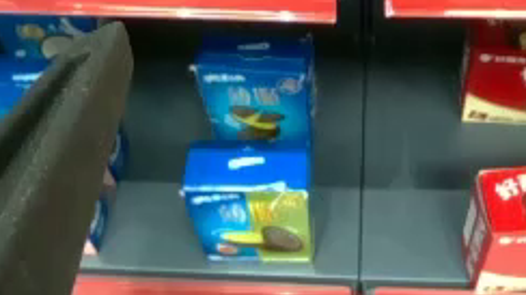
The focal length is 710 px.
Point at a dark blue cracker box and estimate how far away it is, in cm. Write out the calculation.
Position in the image: (255, 72)
Opposite edges: (199, 90), (313, 90)
Apparent size = 313 - 199 = 114 px
Physical size ≈ 9.7 cm
Depth = focal length · physical size / apparent size = 710 · 9.7 / 114 = 60.4 cm
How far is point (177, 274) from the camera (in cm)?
58.5
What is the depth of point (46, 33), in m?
0.607
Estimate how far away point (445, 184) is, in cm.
66.6
